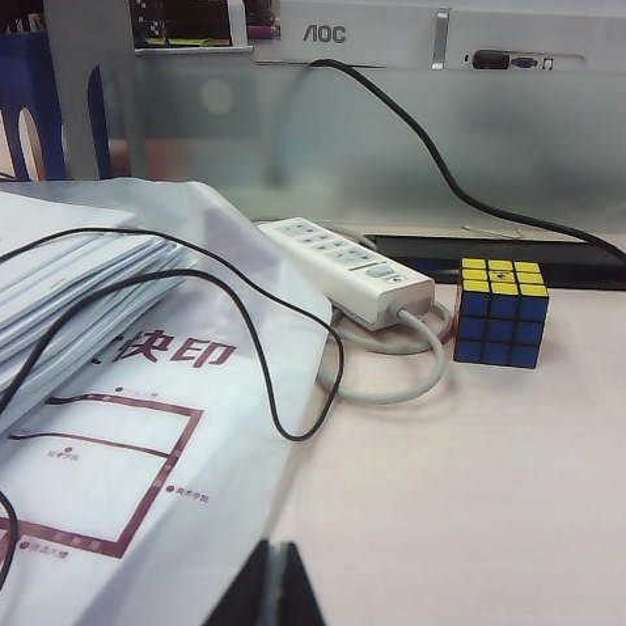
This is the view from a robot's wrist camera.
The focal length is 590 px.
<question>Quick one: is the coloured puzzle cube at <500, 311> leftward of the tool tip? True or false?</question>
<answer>false</answer>
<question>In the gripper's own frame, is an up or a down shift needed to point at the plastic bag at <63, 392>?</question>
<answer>down</answer>
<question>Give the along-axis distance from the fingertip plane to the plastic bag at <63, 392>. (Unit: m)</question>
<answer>0.211</answer>
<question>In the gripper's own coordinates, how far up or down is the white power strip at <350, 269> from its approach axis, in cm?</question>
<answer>down 11.7</answer>
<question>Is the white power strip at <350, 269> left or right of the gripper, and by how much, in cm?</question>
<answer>right 1.8</answer>
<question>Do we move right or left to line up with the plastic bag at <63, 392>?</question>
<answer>left</answer>
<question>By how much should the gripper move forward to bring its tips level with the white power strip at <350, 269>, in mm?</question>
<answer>362</answer>
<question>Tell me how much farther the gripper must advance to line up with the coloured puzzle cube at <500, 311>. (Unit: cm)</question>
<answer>29.2</answer>
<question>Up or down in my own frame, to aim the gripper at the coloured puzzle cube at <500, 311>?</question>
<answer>down</answer>
